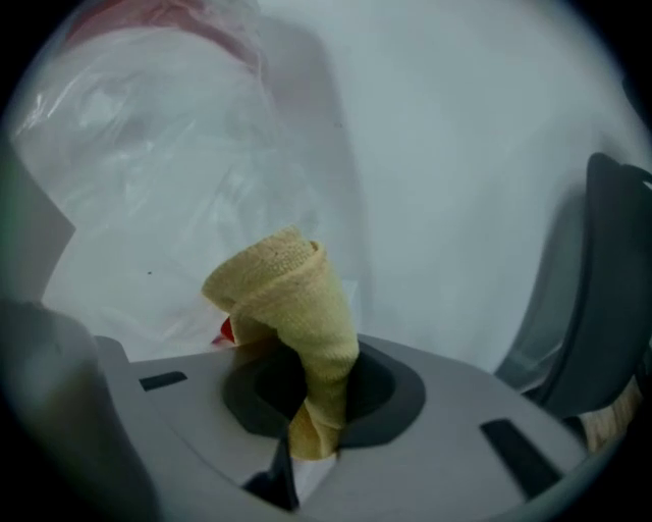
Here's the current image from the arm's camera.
(1) is the folded yellow cloth at pixel (x=290, y=297) closer than 3cm to the camera
(yes/no)
Solution: No.
(2) How far off is the point at (x=365, y=360) from whoever took this picture? Round it.
Solution: 7cm.
(3) what depth is the point at (x=321, y=338) at
Round it.
Solution: 7cm.
(4) Report the point-to-point distance between the folded yellow cloth at pixel (x=290, y=297) and the point at (x=332, y=338). Round it.
Solution: 3cm.
(5) How long would a straight line from the point at (x=321, y=338) to the point at (x=229, y=267) be? Round it.
Solution: 6cm.
(6) Can you tell how far the point at (x=297, y=329) is from the camera? Round it.
Solution: 7cm.
